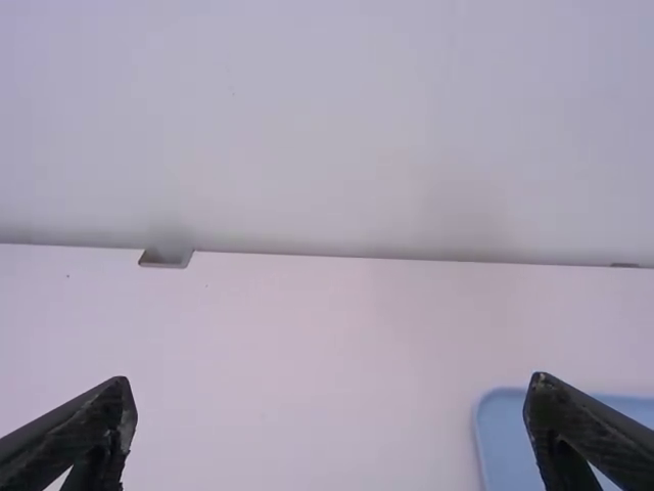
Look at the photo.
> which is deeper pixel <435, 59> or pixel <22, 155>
pixel <22, 155>
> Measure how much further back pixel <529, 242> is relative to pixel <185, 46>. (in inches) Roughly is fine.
5
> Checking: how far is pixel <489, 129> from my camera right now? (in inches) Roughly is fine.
16
